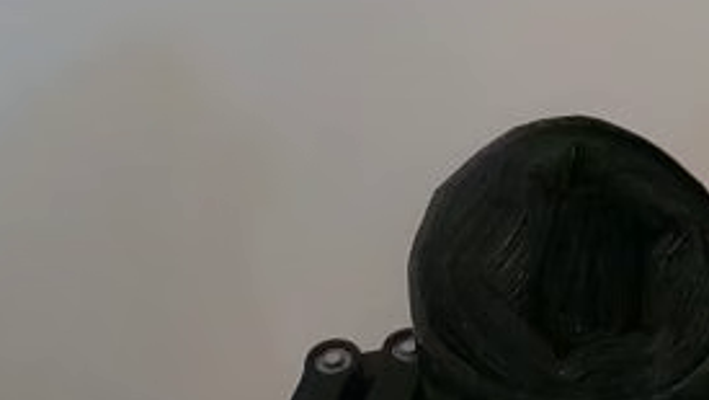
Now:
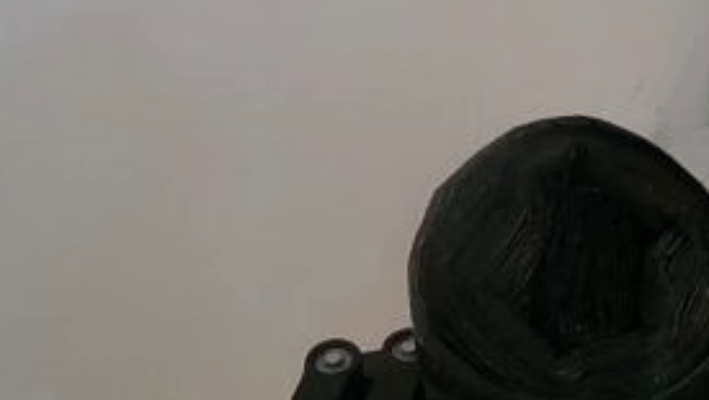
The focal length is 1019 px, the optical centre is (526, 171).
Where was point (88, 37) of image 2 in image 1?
[598, 16]
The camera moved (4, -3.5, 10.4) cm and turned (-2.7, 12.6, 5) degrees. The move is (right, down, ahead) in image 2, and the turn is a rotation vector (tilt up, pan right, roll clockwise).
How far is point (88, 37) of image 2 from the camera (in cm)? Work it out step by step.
Match in image 1: (598, 16)
Lens distortion: small
With the camera's turn undone = (598, 16) rotated by (2.7, -12.6, -5) degrees = (356, -31)
Disparity in x = 356 - 88 = 268 px
Pixels from centre = 356 - 526 = -170 px
Depth = (focal length * move right - pixels from centre * move ahead) / disparity = (1019 * 4 - (-170) * 10.4) / 268 = (4076 - (-1768)) / 268 = 5844 / 268 = 21.8 cm
